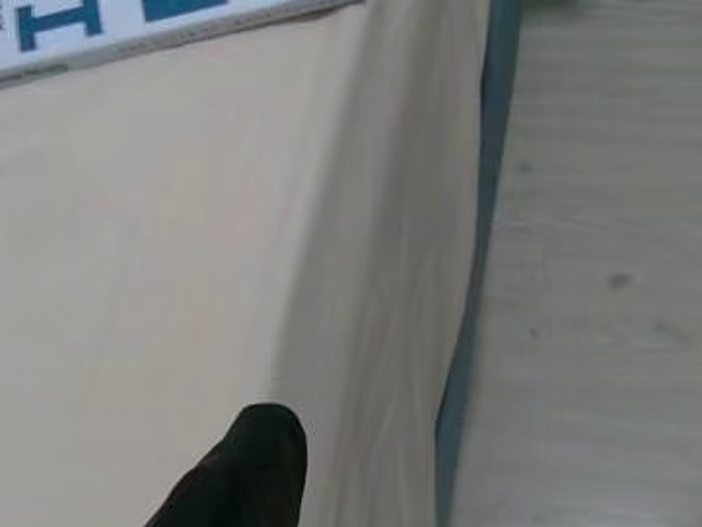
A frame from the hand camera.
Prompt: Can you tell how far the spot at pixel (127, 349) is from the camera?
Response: 34 cm.

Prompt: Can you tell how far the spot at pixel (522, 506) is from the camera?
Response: 69 cm.

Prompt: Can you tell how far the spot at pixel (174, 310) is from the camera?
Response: 35 cm.

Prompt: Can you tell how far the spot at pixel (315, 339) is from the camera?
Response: 33 cm.

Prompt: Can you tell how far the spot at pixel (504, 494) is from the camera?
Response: 70 cm.

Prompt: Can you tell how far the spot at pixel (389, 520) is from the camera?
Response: 39 cm.

